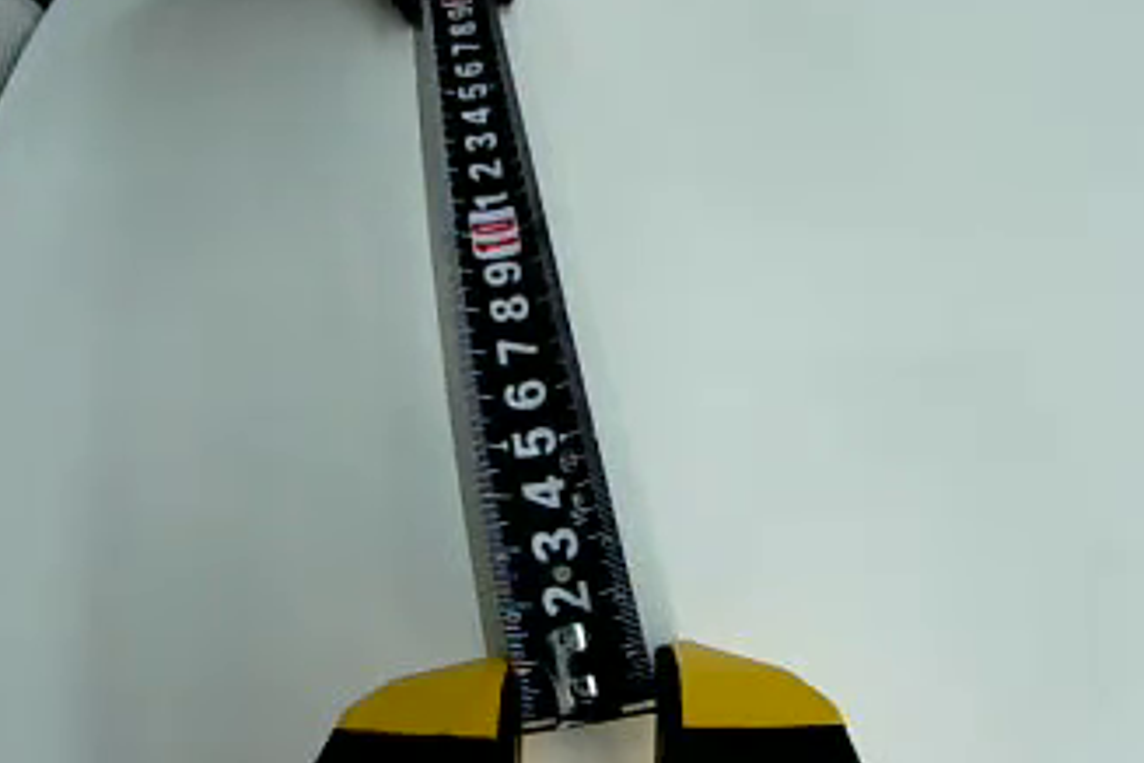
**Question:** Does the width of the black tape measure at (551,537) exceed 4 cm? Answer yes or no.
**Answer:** No

